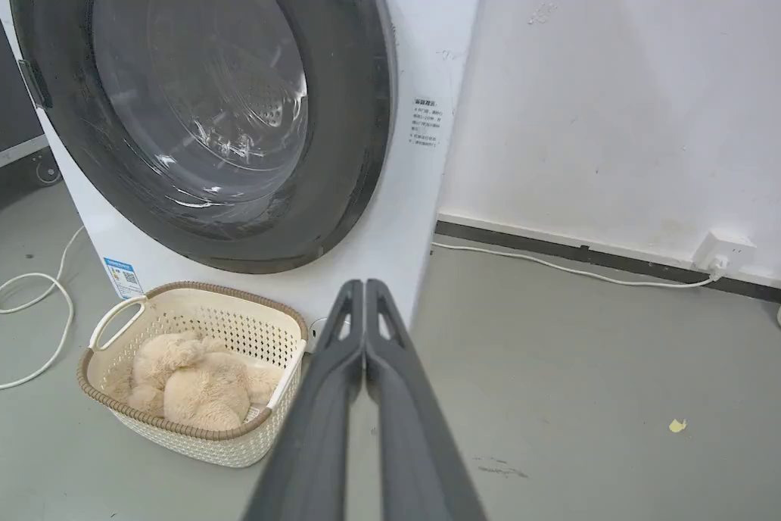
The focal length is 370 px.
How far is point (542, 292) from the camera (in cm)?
89.2
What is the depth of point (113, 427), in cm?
58.8
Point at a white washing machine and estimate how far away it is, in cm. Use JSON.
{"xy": [247, 116], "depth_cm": 48.2}
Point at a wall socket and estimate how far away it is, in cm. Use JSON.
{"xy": [725, 244], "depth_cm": 81.8}
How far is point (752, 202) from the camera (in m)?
0.781
